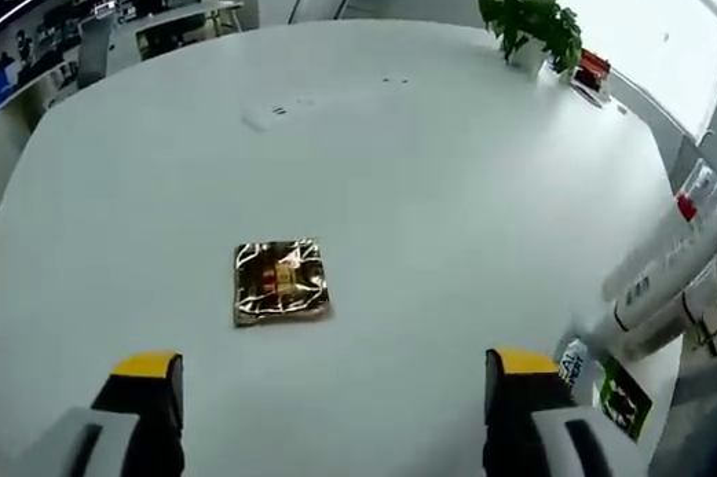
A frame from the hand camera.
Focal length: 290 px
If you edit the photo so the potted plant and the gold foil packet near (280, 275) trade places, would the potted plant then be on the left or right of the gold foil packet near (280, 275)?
left
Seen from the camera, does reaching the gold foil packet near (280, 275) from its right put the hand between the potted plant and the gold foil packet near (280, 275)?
yes
